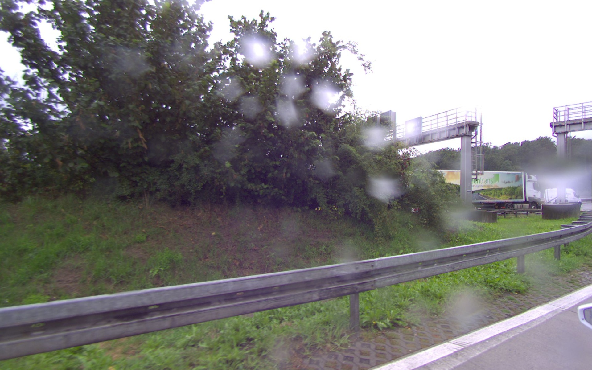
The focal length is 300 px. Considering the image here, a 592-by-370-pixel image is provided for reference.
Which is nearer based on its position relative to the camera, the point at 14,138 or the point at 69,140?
the point at 14,138

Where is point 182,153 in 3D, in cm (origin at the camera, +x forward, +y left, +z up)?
(621, 237, 66)

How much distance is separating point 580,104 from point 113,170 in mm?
26582

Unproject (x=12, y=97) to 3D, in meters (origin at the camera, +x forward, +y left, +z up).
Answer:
(4.86, 4.57, 1.37)

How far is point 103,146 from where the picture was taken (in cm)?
577

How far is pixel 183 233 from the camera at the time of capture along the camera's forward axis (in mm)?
5850

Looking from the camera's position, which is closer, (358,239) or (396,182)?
(358,239)

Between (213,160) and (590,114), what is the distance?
2482 centimetres

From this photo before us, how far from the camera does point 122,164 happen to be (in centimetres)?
600

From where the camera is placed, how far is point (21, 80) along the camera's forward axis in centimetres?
465

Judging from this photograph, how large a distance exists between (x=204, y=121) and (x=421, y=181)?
627 cm

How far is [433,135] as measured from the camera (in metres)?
21.7

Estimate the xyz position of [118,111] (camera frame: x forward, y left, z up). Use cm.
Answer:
(595, 353, 143)

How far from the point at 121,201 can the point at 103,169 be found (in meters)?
0.66

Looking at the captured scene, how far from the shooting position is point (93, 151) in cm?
607

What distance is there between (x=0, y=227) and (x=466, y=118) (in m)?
21.5

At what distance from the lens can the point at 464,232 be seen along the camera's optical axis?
9.01 metres

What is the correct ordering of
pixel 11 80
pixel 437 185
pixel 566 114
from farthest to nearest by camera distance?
pixel 566 114 > pixel 437 185 > pixel 11 80

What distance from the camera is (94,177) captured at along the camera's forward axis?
252 inches

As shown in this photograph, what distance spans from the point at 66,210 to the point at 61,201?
0.90ft

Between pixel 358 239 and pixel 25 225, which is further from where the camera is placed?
pixel 358 239

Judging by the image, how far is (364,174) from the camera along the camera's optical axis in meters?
7.78

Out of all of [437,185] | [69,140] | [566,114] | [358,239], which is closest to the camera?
[69,140]
